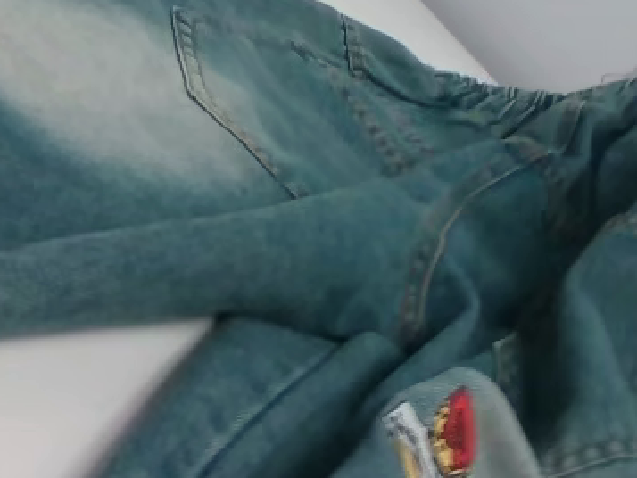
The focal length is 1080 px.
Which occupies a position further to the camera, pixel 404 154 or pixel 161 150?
pixel 404 154

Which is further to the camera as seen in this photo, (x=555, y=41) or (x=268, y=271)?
(x=555, y=41)

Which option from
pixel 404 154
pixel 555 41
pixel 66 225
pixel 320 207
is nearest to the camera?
pixel 66 225

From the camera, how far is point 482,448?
0.33 m

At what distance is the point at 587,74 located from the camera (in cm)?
87.0

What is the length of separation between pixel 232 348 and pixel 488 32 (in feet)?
2.19

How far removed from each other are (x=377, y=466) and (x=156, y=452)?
0.06 metres

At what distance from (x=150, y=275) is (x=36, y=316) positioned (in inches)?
1.43

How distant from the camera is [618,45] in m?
0.86

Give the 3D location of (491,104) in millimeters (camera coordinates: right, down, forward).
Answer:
(89, -69, 558)

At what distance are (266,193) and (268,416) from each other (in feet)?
0.39

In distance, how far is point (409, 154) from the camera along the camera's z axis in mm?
497

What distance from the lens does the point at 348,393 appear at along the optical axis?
0.31 metres

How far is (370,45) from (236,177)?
8.14 inches

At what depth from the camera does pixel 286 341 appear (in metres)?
0.31

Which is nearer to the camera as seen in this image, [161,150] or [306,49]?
[161,150]

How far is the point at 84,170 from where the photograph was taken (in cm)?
30.4

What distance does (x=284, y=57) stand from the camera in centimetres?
47.7

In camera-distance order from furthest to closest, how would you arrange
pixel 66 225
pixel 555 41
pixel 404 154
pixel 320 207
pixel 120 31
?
pixel 555 41 > pixel 404 154 > pixel 120 31 > pixel 320 207 > pixel 66 225

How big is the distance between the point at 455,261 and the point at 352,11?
32.6 centimetres

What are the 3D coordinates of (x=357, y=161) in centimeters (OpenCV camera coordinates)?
(1.7, -3.3, 45.9)

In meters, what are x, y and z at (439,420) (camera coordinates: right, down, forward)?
(0.035, 0.053, 0.317)

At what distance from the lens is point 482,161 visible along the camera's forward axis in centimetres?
46.4
